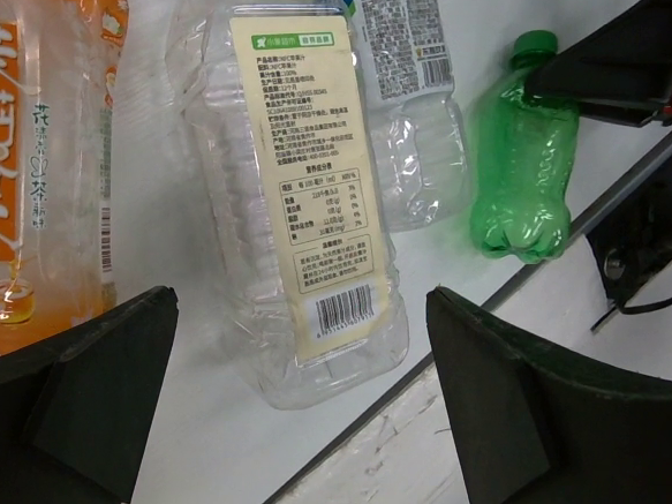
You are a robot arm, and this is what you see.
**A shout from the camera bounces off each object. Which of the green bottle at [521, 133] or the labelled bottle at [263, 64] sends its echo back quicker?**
The labelled bottle.

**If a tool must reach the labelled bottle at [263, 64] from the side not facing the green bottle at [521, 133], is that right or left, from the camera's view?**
Left.

